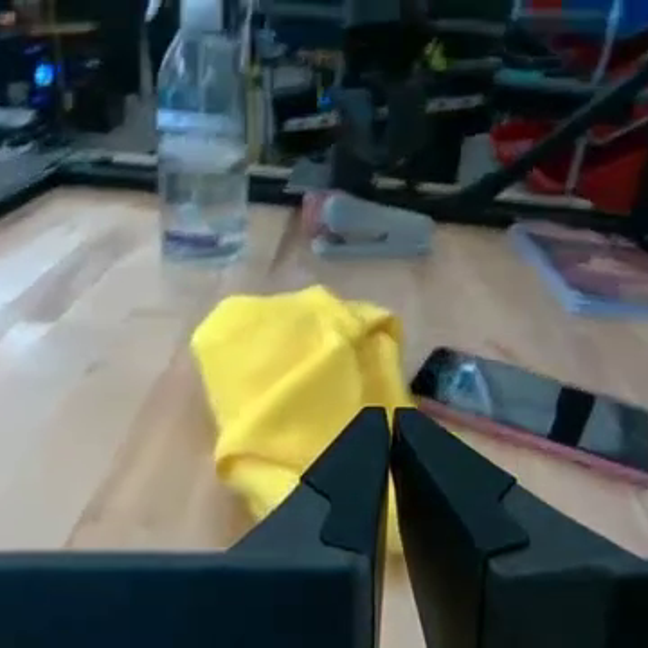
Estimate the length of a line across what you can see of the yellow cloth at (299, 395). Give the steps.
Real size ≈ 12.1 cm
Opposite edges: (214, 413), (401, 375)
Apparent size = √((401 - 214)² + (413 - 375)²) = 191 px
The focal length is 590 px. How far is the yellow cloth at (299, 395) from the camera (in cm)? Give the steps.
Distance = focal length · real size / apparent size = 590 · 12.1 / 191 = 37.4 cm
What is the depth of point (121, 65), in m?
4.07
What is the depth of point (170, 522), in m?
0.29
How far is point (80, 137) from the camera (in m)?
4.21
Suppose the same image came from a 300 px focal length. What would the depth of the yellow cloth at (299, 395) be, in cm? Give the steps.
Distance = focal length · real size / apparent size = 300 · 12.1 / 191 = 19.0 cm
